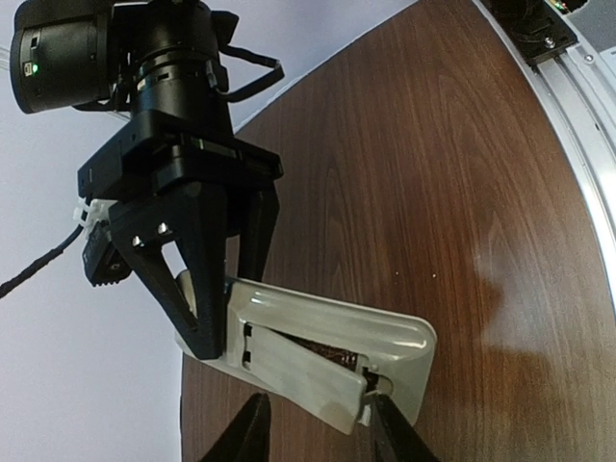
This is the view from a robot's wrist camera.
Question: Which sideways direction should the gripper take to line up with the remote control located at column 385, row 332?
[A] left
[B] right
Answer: B

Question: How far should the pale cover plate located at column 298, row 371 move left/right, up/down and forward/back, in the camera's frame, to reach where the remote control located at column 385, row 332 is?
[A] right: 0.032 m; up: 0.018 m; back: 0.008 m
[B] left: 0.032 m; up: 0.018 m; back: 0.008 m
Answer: A

